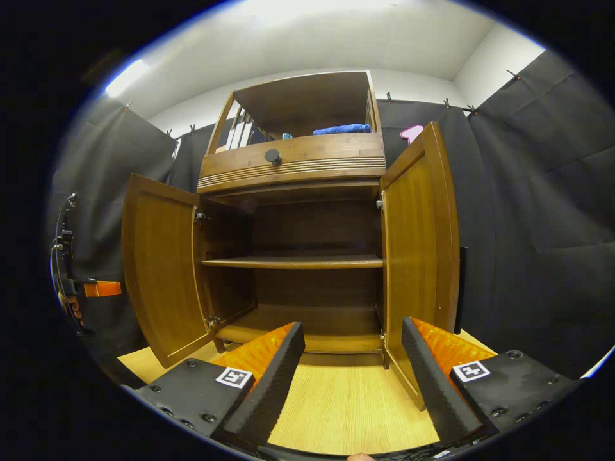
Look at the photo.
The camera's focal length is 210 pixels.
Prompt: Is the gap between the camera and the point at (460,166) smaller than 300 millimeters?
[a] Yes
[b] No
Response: b

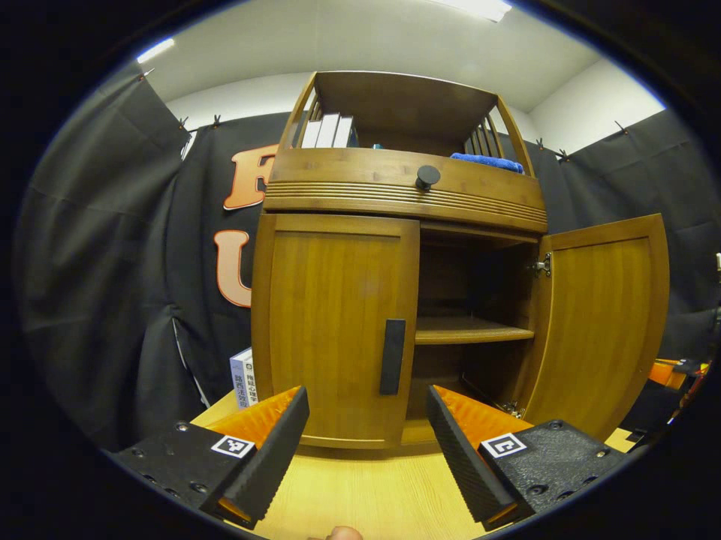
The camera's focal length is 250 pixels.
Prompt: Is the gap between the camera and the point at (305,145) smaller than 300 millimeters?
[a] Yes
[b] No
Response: b

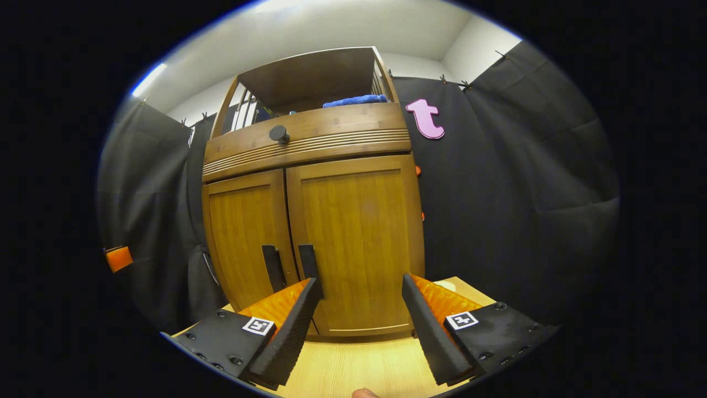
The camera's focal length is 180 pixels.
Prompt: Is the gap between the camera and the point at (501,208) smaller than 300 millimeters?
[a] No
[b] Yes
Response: a

